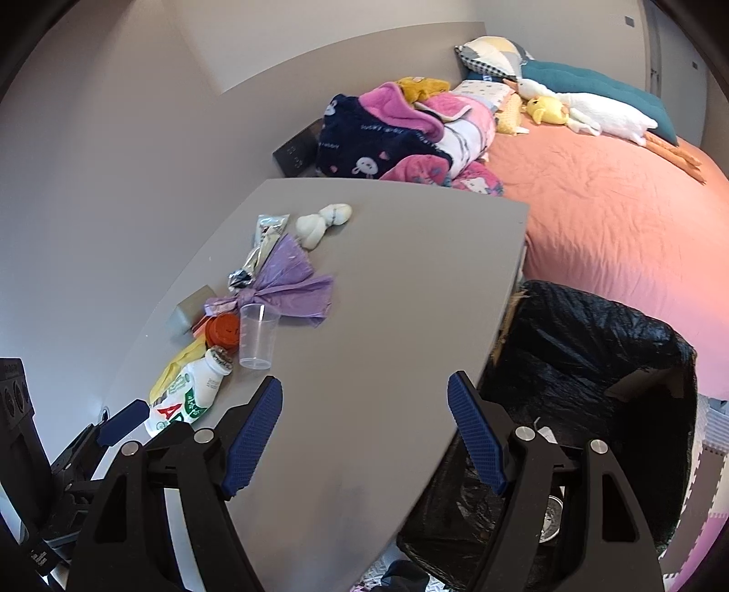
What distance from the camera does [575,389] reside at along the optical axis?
0.379 metres

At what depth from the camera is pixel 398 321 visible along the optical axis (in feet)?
0.817

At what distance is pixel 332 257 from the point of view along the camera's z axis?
31.8cm

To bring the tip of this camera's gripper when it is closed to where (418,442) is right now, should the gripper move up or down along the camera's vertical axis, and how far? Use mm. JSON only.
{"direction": "down", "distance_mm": 65}

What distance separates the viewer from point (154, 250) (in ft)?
1.216

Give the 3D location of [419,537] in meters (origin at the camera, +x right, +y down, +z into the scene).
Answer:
(0.055, 0.239, 0.211)

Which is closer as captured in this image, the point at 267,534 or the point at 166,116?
the point at 267,534

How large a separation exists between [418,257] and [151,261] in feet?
1.422

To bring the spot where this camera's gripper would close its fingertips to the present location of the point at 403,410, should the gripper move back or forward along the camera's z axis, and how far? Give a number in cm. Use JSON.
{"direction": "forward", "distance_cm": 7.7}

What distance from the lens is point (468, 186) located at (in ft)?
1.863

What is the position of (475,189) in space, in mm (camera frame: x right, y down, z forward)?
(250, -268, 565)

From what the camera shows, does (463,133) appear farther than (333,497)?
Yes

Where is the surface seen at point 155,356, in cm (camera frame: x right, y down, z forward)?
(-32.4, 7.6, 33.4)

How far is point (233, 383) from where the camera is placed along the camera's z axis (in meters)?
0.265

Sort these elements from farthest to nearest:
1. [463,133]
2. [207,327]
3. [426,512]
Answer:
[463,133]
[207,327]
[426,512]

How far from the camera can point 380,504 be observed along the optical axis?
0.557 feet

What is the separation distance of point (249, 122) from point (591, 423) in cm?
85.5

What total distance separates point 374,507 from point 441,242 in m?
0.256

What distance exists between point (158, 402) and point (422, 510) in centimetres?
30.7

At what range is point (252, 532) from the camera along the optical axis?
173mm

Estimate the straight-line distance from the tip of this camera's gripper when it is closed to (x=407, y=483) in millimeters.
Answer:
107

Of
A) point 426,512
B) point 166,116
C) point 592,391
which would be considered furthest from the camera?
point 592,391

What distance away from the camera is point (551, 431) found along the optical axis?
0.364 m

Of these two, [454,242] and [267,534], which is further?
[454,242]

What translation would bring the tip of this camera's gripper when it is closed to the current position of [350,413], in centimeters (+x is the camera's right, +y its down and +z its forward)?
(-1.4, 5.1, 8.8)

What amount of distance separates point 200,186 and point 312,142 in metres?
0.288

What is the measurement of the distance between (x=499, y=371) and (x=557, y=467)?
399 mm
